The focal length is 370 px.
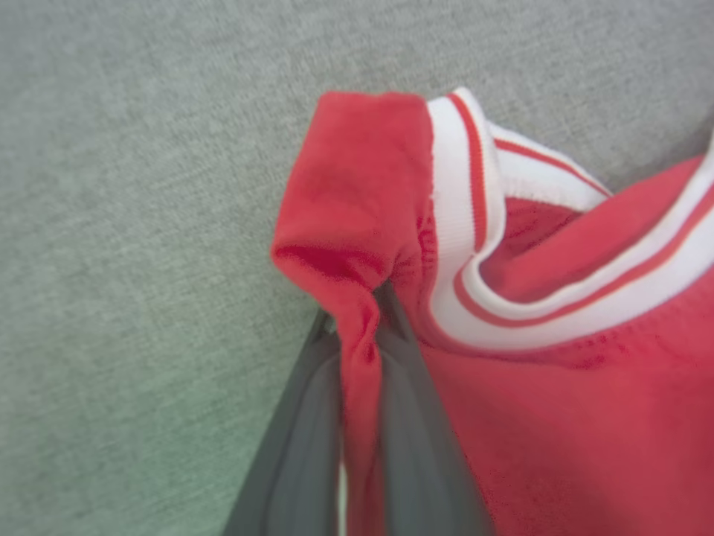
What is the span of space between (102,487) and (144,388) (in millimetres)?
30

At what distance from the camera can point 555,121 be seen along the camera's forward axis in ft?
0.35

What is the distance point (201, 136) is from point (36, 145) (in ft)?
0.16

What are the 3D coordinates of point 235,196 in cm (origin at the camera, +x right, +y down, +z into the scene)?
(-3.4, -2.0, 10.4)

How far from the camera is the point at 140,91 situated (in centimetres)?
10.7

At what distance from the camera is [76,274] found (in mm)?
104

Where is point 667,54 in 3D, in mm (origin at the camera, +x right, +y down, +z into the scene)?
(101, -69, 107)

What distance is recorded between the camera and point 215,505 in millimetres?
101

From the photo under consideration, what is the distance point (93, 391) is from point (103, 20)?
0.11 meters

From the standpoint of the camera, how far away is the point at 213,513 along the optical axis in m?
0.10

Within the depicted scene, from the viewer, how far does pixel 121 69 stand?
107 millimetres

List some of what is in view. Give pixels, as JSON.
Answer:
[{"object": "collar", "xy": [619, 290]}]

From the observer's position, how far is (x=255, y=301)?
0.10m

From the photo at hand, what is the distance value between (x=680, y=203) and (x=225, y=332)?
0.12 m

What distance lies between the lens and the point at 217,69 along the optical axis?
10.7cm
